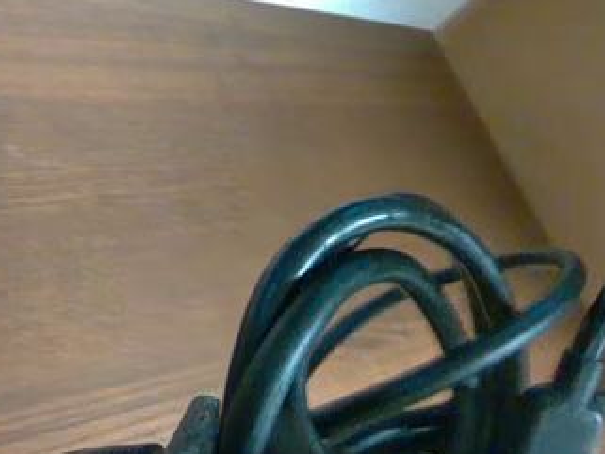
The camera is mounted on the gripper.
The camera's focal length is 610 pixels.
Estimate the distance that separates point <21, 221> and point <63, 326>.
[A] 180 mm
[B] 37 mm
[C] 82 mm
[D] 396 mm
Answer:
C
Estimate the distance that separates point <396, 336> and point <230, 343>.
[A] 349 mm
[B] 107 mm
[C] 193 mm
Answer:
C
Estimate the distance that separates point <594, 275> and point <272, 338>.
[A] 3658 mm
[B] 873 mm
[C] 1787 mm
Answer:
B
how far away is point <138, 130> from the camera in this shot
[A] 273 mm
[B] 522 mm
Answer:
B
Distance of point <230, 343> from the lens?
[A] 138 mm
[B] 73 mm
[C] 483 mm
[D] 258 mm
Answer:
C
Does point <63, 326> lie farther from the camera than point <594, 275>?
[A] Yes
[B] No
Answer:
B
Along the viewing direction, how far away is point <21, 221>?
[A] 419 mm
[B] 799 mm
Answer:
A
